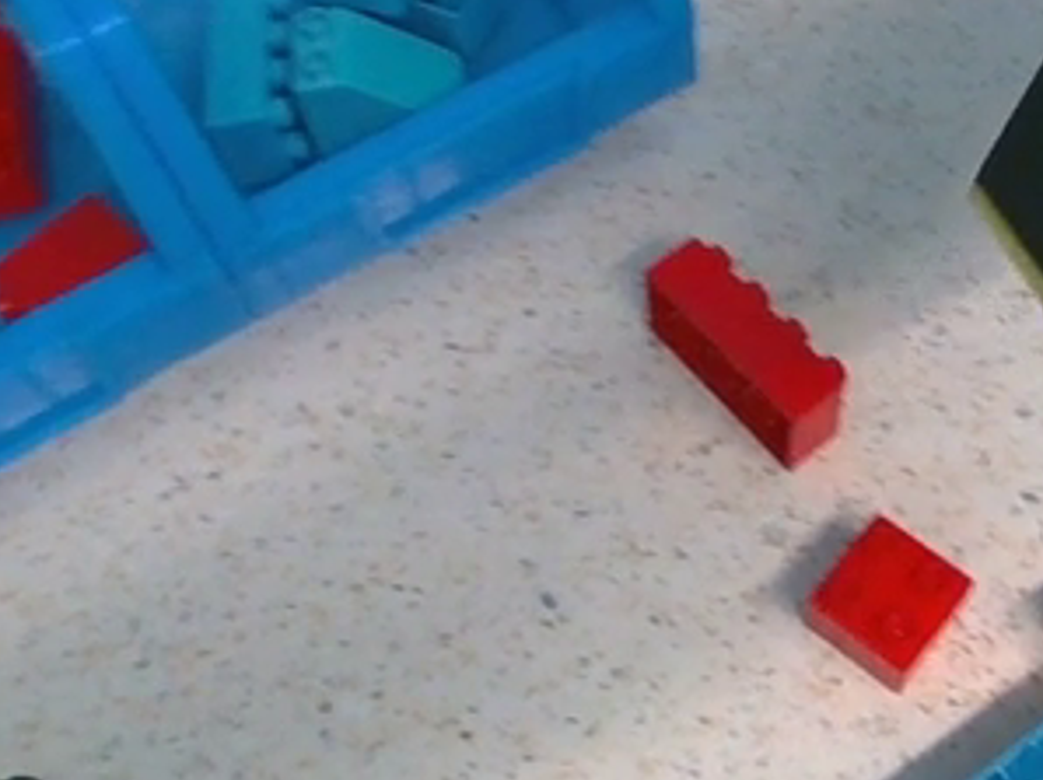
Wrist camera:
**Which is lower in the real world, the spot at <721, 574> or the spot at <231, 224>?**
spot at <721, 574>

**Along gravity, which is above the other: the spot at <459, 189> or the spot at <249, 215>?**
spot at <249, 215>

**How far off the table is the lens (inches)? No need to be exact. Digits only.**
14

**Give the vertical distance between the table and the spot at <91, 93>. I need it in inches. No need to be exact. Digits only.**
4

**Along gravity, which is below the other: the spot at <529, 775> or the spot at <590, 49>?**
spot at <529, 775>

